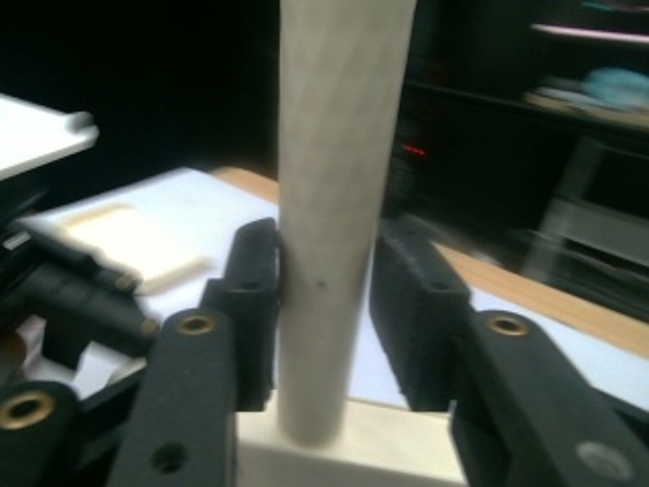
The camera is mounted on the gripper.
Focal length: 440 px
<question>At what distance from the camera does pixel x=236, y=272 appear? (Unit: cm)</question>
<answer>8.2</answer>
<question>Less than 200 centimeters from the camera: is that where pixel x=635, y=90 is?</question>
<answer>yep</answer>
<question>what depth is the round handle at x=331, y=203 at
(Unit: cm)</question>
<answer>8.3</answer>
